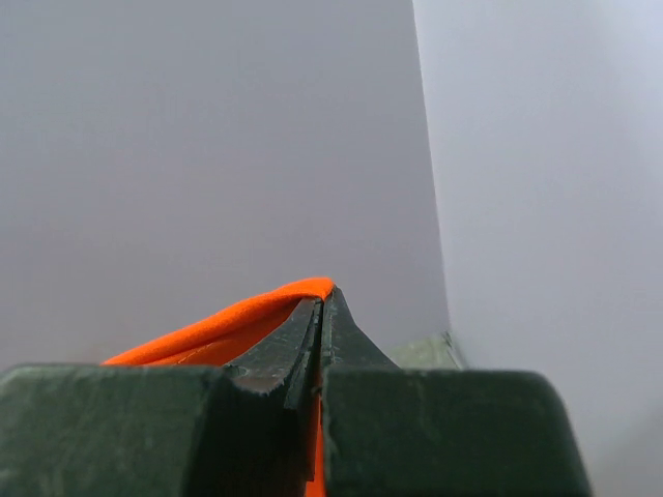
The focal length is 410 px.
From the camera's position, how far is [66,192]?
71.3cm

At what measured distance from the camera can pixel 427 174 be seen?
80.0cm

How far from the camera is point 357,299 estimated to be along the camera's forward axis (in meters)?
0.895

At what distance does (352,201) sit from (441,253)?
232 millimetres

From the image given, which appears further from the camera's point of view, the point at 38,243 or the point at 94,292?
the point at 94,292

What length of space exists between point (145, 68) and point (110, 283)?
411 millimetres

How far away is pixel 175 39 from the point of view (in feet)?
2.103

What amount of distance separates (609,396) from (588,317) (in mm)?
86

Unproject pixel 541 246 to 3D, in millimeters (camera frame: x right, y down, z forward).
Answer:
(241, 0, 484)

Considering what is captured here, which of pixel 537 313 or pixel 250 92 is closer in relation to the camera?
pixel 537 313

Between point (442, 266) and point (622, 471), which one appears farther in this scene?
point (442, 266)

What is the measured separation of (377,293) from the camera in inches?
35.28

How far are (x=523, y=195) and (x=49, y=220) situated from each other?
78.7cm

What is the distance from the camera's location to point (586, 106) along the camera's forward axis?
362 mm

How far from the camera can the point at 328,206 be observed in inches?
31.47

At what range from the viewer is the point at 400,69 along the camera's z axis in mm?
712

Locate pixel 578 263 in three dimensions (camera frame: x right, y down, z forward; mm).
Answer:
(249, 17, 422)

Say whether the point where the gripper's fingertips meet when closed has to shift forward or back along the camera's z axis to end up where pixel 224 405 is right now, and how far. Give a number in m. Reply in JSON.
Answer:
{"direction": "back", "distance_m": 0.112}

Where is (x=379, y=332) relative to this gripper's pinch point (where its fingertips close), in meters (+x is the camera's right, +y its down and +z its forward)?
(0.097, 0.180, 0.790)

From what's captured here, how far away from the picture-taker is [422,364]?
0.882 meters

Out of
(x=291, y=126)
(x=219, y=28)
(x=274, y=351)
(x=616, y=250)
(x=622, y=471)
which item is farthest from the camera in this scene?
(x=291, y=126)

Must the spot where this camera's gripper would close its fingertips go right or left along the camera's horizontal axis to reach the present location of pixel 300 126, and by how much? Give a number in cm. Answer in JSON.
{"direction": "left", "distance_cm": 6.5}

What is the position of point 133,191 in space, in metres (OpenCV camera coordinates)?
(-0.374, -0.101, 0.731)

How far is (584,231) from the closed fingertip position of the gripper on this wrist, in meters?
0.356

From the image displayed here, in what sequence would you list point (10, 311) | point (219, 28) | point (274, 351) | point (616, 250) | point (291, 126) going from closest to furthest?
point (274, 351)
point (616, 250)
point (219, 28)
point (291, 126)
point (10, 311)

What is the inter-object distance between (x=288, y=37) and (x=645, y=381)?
0.663 meters

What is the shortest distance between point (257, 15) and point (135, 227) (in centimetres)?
43.4
